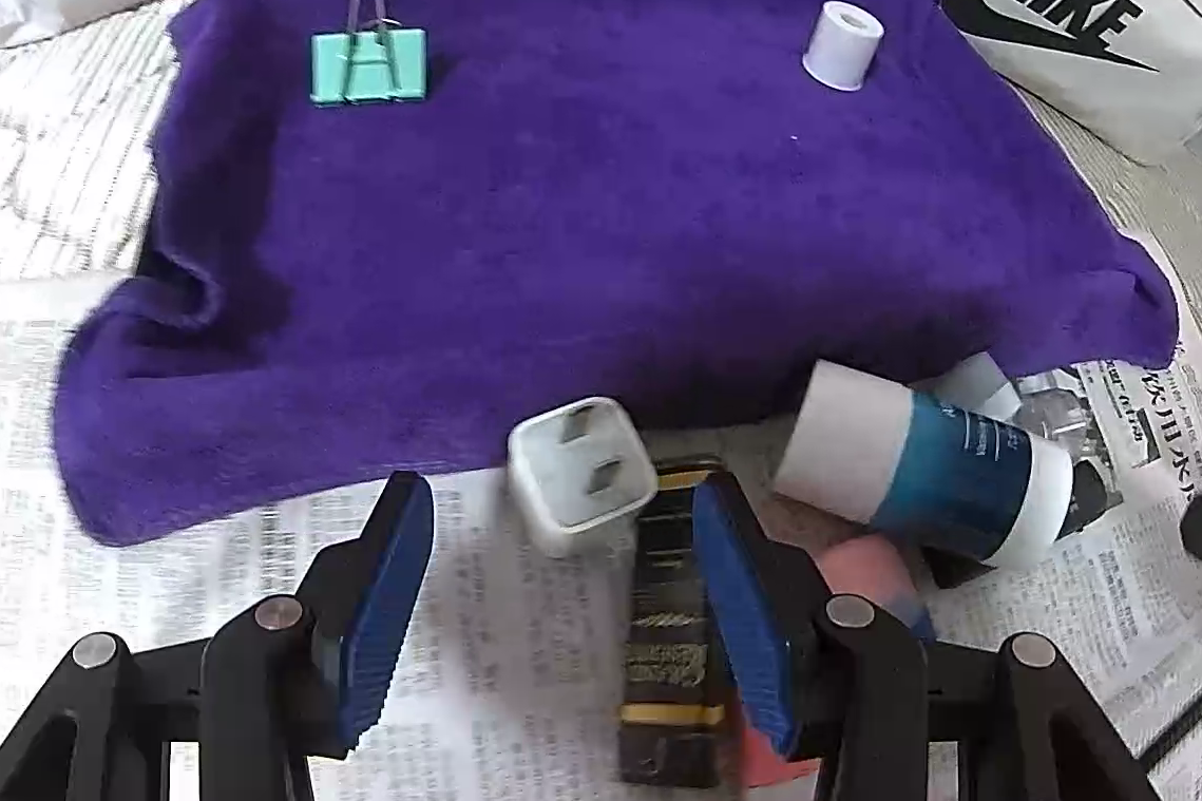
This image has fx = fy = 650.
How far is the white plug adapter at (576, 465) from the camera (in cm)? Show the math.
Physical size ≈ 2.8 cm
Edge pixels: (556, 409), (602, 534)
Size in the image = sqrt((602 - 556)^2 + (534 - 409)^2) = 133 px
Distance = focal length * physical size / size in the image = 650 * 2.8 / 133 = 13.7 cm
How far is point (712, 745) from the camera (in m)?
0.11
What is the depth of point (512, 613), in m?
0.14
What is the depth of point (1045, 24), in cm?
25.5
